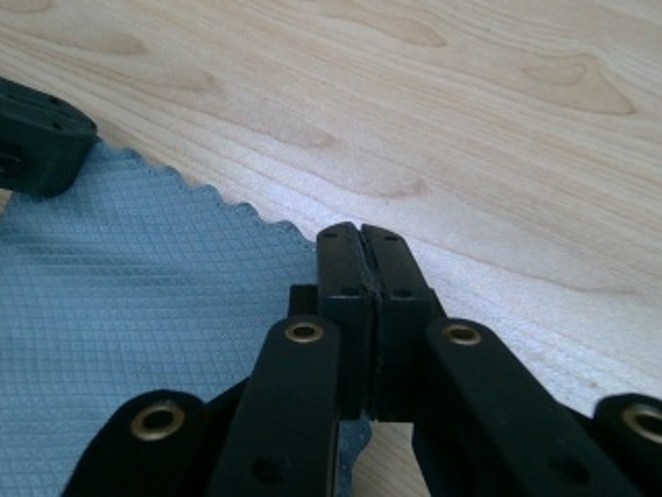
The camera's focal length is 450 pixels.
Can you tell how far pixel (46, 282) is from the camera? It's 4.4 in away.
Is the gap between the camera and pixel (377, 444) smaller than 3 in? nope
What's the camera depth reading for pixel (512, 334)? The camera is 4.8 in from pixel (512, 334).
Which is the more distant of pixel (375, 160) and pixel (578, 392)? Looks like pixel (375, 160).
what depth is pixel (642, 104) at 6.0 in from the camera.
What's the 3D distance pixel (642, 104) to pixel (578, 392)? I'd say 3.9 in.
